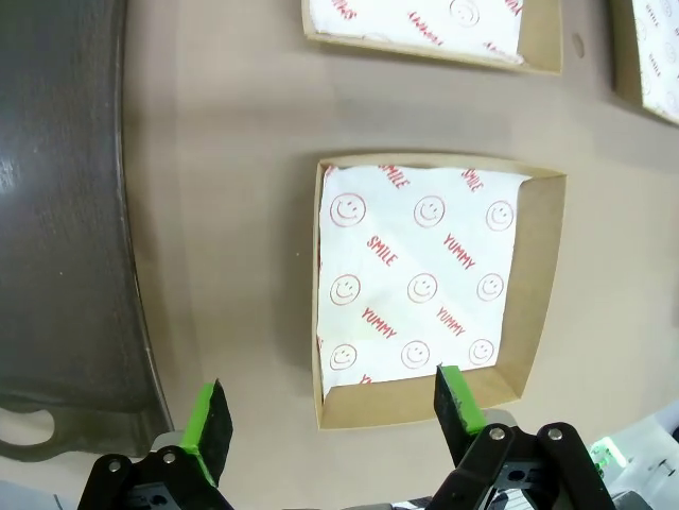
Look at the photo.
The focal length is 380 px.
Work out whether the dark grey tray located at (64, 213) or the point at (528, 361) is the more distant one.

point at (528, 361)

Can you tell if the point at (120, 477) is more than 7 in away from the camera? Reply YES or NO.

NO

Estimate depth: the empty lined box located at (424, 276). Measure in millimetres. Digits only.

214

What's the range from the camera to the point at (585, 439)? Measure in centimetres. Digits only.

31

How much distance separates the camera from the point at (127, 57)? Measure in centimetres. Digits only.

15

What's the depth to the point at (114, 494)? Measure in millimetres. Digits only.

69

